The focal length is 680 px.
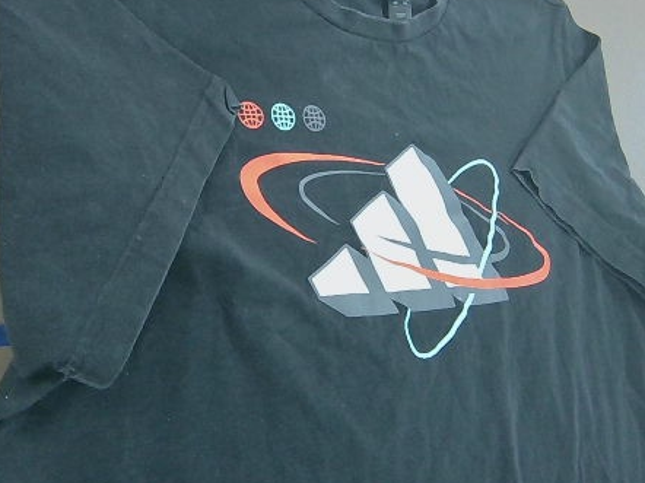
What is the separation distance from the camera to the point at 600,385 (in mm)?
528

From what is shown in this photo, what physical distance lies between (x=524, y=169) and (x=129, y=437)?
1.162ft

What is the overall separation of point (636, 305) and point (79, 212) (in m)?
0.452

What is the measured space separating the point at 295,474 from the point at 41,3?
0.930 feet

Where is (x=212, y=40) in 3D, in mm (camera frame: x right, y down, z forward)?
(-66, -122, 401)

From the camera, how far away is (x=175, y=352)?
345mm

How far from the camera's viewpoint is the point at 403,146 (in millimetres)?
470

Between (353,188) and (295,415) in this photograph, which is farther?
(353,188)

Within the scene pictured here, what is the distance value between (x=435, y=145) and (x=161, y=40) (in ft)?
0.687

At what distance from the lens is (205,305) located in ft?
1.179

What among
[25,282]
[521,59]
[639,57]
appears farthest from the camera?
[639,57]

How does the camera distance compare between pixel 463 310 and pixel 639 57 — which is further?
pixel 639 57

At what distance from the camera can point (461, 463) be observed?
43.5 centimetres

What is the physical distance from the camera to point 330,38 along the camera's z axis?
452mm

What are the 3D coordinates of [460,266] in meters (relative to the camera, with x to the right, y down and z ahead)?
(0.094, 0.017, 0.476)

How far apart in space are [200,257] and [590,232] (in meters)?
0.336

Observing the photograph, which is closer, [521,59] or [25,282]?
[25,282]

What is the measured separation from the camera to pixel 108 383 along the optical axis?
309 mm

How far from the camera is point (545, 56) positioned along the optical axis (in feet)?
1.953

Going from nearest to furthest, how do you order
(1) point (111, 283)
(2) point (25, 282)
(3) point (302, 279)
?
(2) point (25, 282)
(1) point (111, 283)
(3) point (302, 279)

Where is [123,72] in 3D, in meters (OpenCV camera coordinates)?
(-0.110, -0.094, 0.365)

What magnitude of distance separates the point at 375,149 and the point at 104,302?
215mm

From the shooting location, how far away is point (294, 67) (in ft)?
1.414
